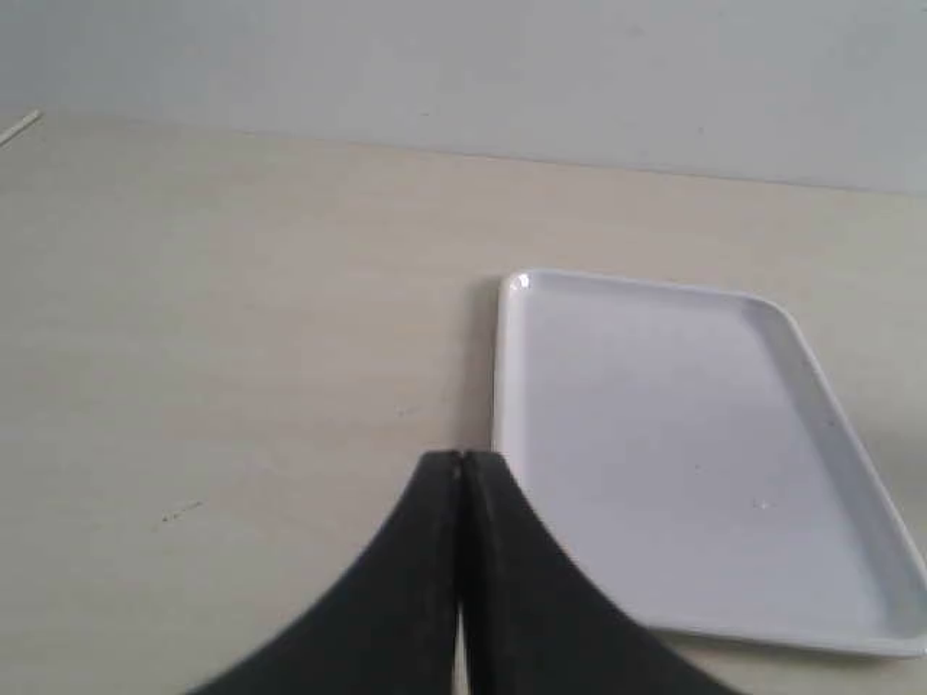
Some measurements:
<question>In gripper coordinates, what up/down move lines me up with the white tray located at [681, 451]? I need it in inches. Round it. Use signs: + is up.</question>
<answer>-5</answer>
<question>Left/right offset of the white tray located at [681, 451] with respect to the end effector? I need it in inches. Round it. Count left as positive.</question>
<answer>-5</answer>
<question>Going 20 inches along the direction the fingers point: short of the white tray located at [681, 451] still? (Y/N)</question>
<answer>N</answer>
